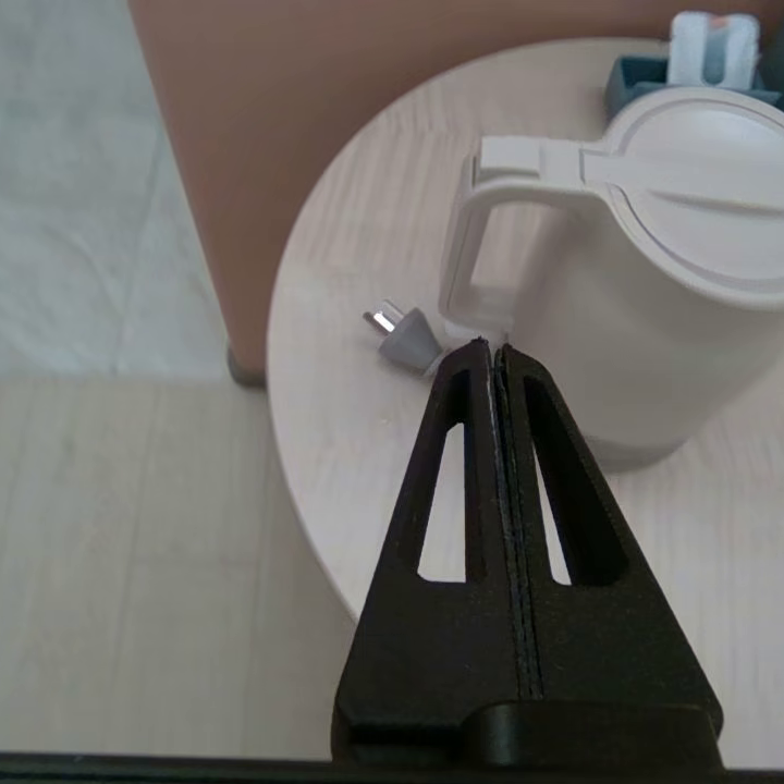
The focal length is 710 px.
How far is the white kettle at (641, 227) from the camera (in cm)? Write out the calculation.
Physical size ~ 14.6 cm
Opposite edges: (552, 139), (775, 360)
Size in pixels = sqrt((775 - 552)**2 + (360 - 139)**2) = 314 px
Distance = focal length * physical size / size in pixels = 710 * 14.6 / 314 = 33.0 cm
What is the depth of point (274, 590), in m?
1.125
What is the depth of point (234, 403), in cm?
123.5
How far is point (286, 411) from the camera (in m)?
0.434
